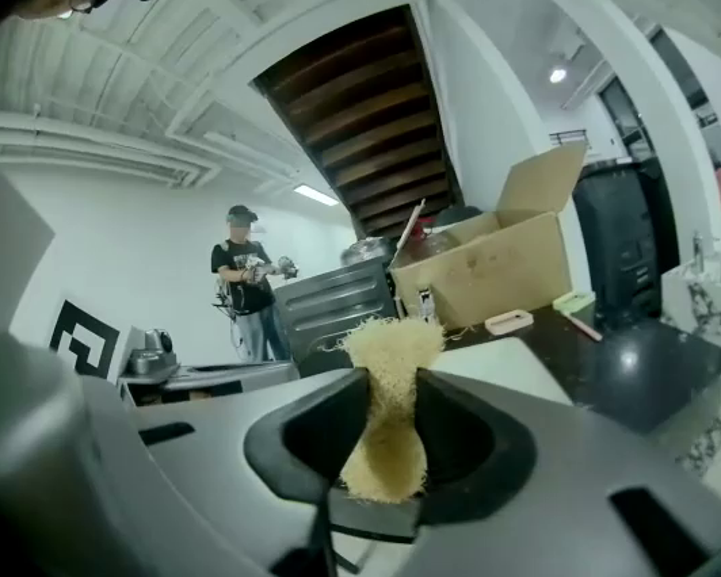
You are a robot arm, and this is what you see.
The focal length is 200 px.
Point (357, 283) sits 81.5 cm from the camera.
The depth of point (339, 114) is 142.4 cm.
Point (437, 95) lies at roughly 116.0 cm from the camera.
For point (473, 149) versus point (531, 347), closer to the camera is point (531, 347).
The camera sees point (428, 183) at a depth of 210.6 cm.
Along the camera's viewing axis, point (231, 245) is 135.3 cm out.
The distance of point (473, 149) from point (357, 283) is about 131.4 cm.
